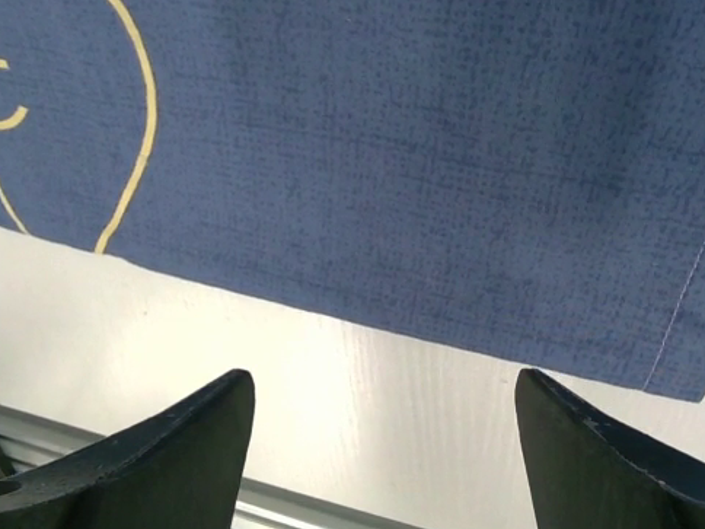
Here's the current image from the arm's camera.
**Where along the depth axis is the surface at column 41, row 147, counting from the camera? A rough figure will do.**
27 cm

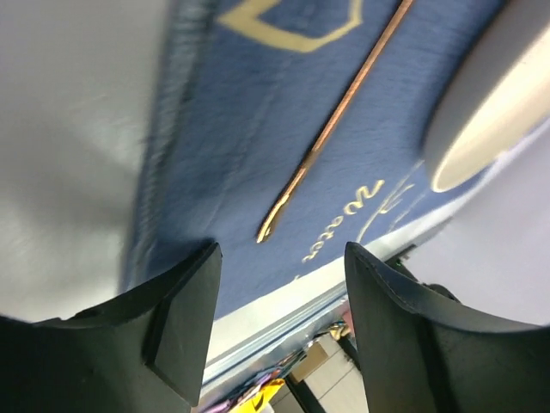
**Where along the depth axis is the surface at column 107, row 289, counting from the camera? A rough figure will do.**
12 cm

